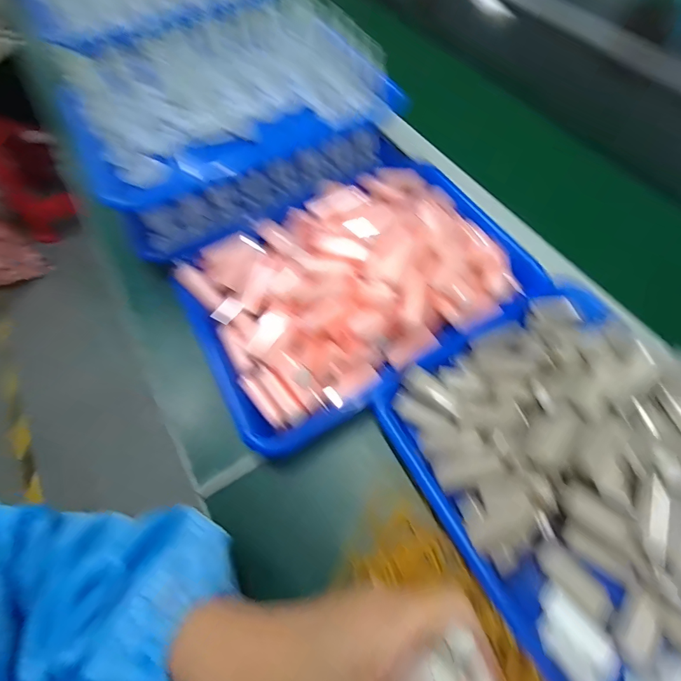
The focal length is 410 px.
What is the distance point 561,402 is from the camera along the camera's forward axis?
31.2cm

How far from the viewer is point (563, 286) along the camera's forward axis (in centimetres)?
38.7

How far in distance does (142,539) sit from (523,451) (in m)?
0.267

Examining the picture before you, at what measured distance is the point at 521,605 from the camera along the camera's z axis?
291 millimetres

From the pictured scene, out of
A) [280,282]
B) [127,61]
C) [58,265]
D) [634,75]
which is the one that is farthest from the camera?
[58,265]

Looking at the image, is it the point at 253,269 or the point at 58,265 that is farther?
the point at 58,265

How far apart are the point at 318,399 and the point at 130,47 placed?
0.456 meters

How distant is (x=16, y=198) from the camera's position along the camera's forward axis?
1.291 meters

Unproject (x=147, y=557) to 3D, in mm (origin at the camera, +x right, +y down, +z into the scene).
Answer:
(-113, 129, 272)

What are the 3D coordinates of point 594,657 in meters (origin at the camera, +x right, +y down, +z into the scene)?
(0.170, 0.209, 0.269)

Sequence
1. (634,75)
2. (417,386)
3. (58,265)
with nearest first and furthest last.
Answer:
1. (417,386)
2. (634,75)
3. (58,265)

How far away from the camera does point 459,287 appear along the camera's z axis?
38.3 centimetres

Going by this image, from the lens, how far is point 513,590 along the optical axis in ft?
0.973

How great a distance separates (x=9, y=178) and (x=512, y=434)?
1.528 metres

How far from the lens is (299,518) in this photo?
0.372 metres

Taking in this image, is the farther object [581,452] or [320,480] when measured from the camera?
[320,480]

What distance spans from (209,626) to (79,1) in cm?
128.8

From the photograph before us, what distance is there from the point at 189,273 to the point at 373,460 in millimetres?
255

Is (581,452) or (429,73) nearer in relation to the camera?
(581,452)

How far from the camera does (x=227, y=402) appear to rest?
379mm

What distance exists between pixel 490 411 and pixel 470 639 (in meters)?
0.173

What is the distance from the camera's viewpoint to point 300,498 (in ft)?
1.235

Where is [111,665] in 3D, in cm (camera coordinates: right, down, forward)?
(-11.6, 16.8, 24.1)
